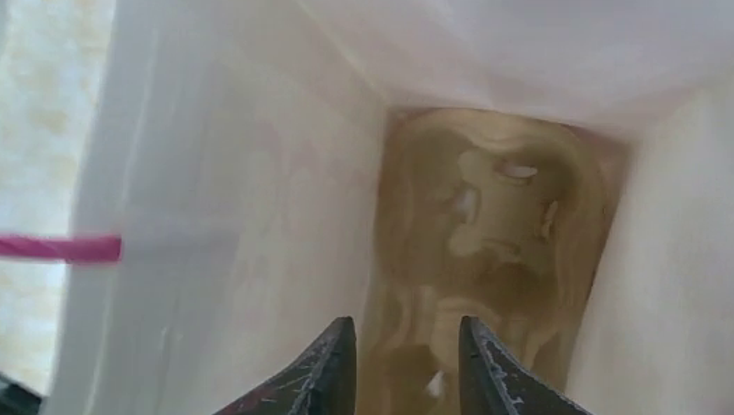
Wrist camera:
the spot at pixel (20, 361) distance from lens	41.8 cm
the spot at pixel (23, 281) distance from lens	42.0 cm
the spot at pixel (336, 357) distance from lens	11.6 cm
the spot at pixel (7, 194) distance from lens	42.4 cm
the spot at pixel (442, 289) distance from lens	23.2 cm
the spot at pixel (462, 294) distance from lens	23.1 cm
